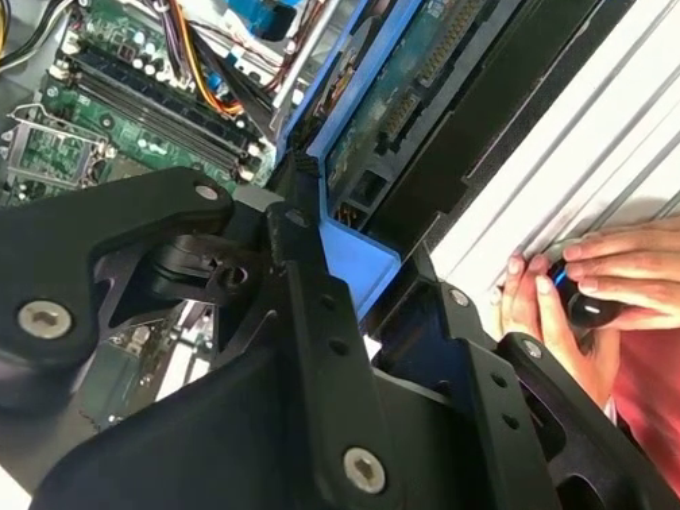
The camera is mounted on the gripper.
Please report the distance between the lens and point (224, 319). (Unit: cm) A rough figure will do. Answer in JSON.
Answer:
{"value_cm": 11}
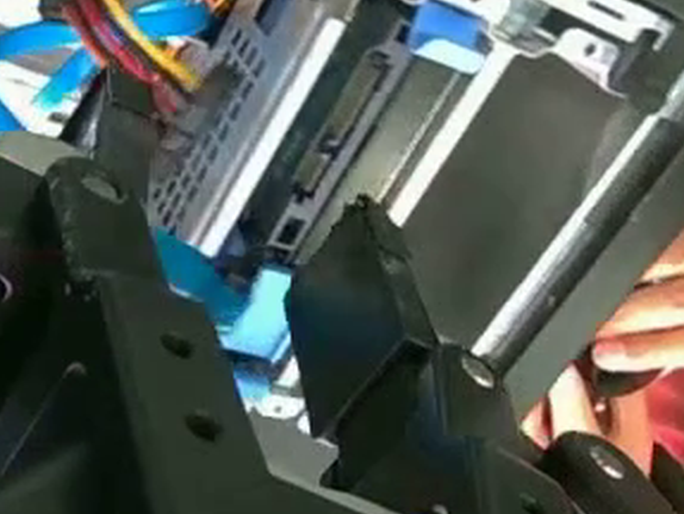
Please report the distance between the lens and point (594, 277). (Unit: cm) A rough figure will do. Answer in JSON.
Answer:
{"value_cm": 25}
